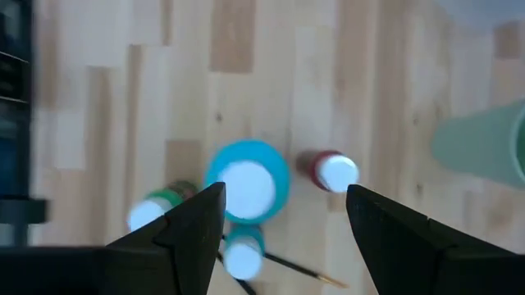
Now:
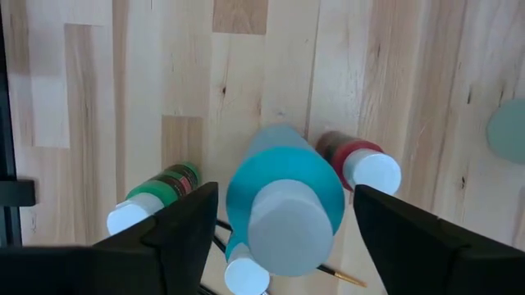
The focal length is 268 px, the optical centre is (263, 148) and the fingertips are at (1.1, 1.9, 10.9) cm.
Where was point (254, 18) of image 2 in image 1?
[243, 60]
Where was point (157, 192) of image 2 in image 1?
[167, 195]
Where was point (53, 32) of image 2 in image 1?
[76, 73]
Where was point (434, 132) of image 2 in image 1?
[391, 150]
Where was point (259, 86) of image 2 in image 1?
[248, 114]
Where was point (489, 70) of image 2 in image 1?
[426, 99]
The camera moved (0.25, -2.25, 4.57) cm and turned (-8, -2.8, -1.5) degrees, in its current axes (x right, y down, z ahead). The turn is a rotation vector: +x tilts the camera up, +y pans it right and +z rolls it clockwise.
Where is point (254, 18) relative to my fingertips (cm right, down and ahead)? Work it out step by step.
Same point in image 1: (243, 60)
Lens distortion: small
Corrected for the turn = (243, 60) rotated by (8, 2.8, 1.5) degrees = (258, 16)
Disparity in x = 258 - 254 = 4 px, too small to triangulate
Depth by eye: about 22.6 cm
Right of the camera = (x - centre x) * depth / focal length = (254 - 263) * 22.6 / 268 = -0.8 cm
Down from the camera = (y - centre y) * depth / focal length = (18 - 148) * 22.6 / 268 = -11.0 cm
Offset = (right, down, depth) - fingertips = (-0.8, -11.0, 22.6) - (1.1, 1.9, 10.9) = (-1.9, -12.9, 11.7) cm
Between the fingers? no
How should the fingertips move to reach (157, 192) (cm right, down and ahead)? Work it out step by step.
Same point in image 1: (167, 195)
Lens distortion: small
Corrected for the turn = (167, 195) rotated by (8, 2.8, 1.5) degrees = (182, 154)
Disparity in y = 154 - 192 = -38 px
Pixels from centre = 154 - 148 = 6 px
Depth = (focal length * move down - pixels from centre * move ahead) / disparity = (268 * (-2.25) - 6 * 4.57) / (-38) = (-603 - 27.42) / (-38) = -630.42 / (-38) = 16.6 cm
Right of the camera = (x - centre x) * depth / focal length = (157 - 263) * 16.6 / 268 = -6.6 cm
Down from the camera = (y - centre y) * depth / focal length = (192 - 148) * 16.6 / 268 = 2.7 cm
Offset = (right, down, depth) - fingertips = (-6.6, 2.7, 16.6) - (1.1, 1.9, 10.9) = (-7.7, 0.8, 5.7) cm
Between the fingers? no
